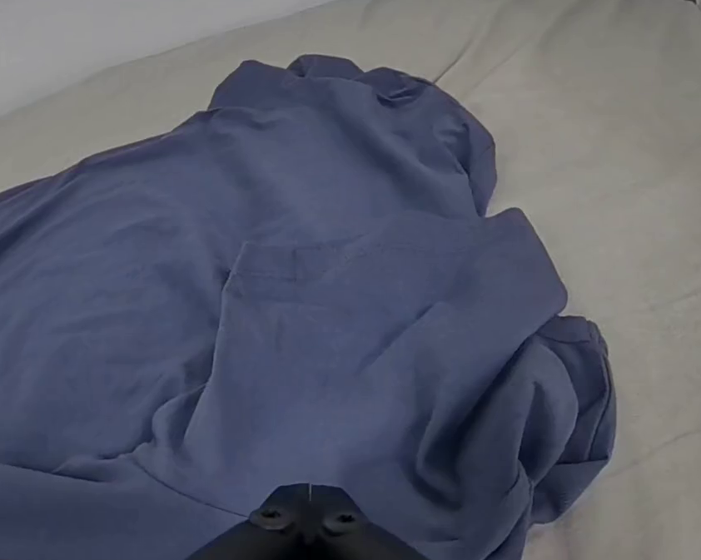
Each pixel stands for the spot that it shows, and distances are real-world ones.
- d(the spot at pixel (156, 76), the spot at pixel (463, 556)): 86.6 cm
- d(the spot at pixel (345, 148), the spot at pixel (91, 347)): 23.5 cm
- d(the spot at pixel (226, 172), the spot at pixel (657, 73)): 42.1 cm
- camera-to-spot at pixel (657, 73) distance: 37.6 cm
- foreground pick, the spot at pixel (91, 347) vs the spot at pixel (539, 133): the spot at pixel (91, 347)
- the spot at pixel (345, 148) z distance from camera: 36.2 cm
- depth at the spot at pixel (463, 556): 13.3 cm
- farther from camera (the spot at pixel (226, 172) vs the spot at pixel (156, 76)): the spot at pixel (156, 76)
